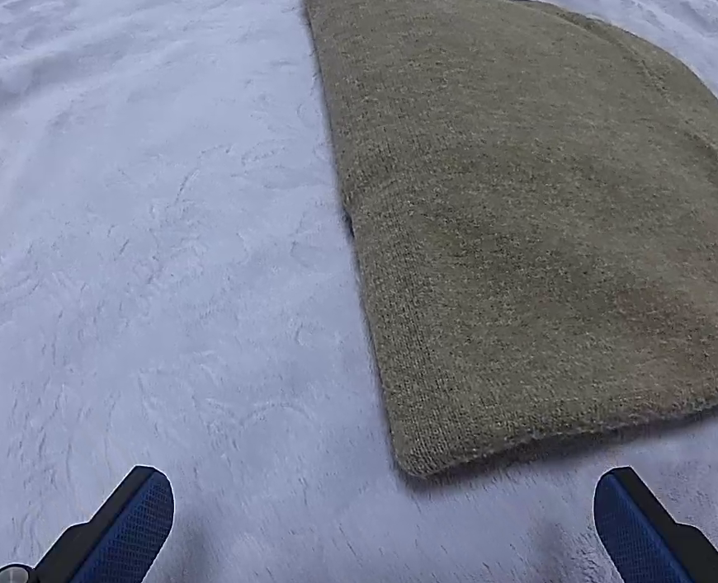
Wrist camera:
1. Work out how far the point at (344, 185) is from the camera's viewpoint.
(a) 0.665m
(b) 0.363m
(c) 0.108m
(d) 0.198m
d
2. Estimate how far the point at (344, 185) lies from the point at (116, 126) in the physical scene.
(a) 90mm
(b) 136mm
b
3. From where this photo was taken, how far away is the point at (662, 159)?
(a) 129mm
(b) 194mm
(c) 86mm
b
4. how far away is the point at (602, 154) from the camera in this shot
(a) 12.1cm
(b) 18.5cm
b
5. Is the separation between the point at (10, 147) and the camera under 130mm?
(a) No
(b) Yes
a
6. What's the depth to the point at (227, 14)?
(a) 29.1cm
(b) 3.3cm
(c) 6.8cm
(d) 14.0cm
a
